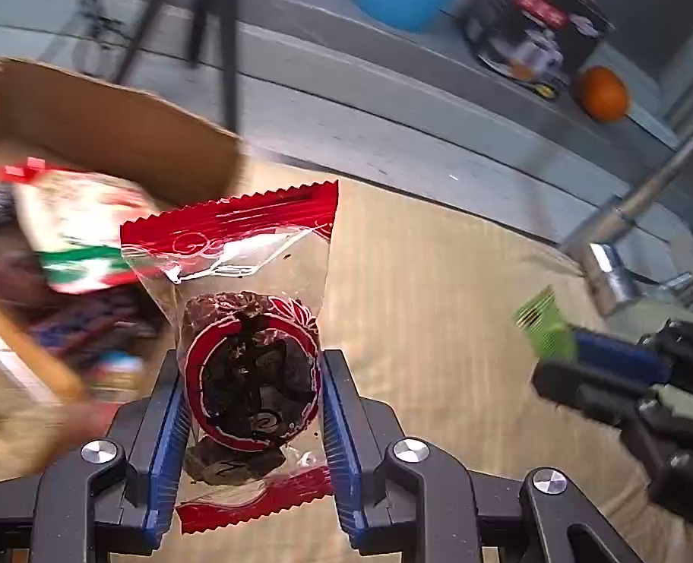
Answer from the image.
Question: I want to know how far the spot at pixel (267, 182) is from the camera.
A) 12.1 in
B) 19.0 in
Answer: A

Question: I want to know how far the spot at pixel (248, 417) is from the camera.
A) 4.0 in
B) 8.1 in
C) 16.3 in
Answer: A

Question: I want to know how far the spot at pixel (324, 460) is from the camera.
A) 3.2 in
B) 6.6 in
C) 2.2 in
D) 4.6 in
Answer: D

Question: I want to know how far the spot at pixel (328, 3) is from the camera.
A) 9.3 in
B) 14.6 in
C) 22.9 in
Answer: B

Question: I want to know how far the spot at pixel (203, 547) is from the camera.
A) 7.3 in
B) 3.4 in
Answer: A

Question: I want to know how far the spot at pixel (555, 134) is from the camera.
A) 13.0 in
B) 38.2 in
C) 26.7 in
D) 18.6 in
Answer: D

